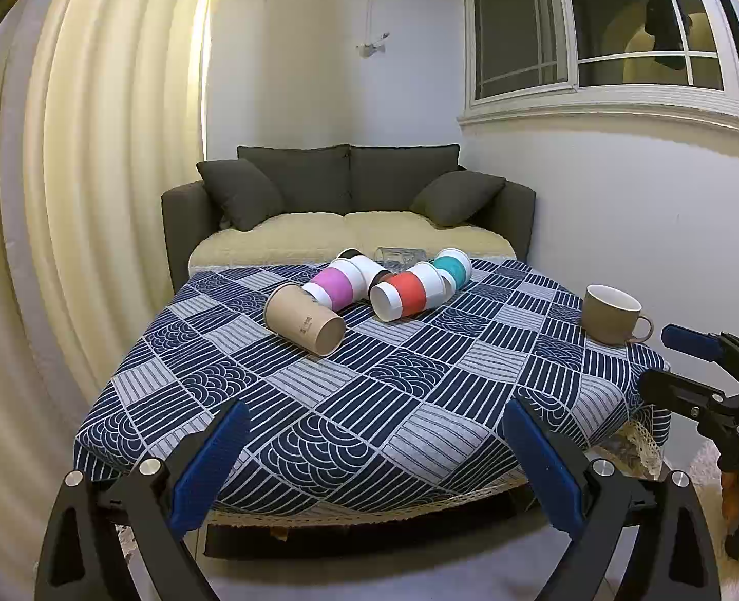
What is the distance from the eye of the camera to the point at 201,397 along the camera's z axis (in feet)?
0.94

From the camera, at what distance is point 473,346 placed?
0.39 meters

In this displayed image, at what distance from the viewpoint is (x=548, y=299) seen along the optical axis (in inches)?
21.10

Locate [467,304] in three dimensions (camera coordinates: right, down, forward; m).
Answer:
(0.162, 0.006, 0.509)

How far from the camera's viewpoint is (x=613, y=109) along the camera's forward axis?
0.57m

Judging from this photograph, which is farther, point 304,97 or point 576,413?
point 304,97

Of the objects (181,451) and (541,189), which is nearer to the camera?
(181,451)

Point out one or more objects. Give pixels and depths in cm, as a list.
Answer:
- plain brown cup (304, 326): 35.4 cm
- dark sofa (349, 195): 143.2 cm
- black-and-white cup (364, 267): 48.9 cm
- tan mug (614, 314): 35.3 cm
- purple-sleeved cup (332, 289): 43.5 cm
- red-sleeved cup (408, 294): 43.1 cm

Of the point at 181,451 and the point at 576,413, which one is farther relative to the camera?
the point at 576,413

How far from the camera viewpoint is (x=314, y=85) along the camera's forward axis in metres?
1.33

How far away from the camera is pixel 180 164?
1246 millimetres

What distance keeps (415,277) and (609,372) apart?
0.990 ft

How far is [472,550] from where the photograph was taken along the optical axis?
1.463 ft

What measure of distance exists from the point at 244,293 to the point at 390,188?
106.2 cm

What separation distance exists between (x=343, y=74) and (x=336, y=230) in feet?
3.08

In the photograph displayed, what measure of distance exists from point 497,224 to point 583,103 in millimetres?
590

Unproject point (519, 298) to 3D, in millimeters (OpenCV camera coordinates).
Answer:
(273, -6, 535)

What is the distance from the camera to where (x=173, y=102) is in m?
1.08
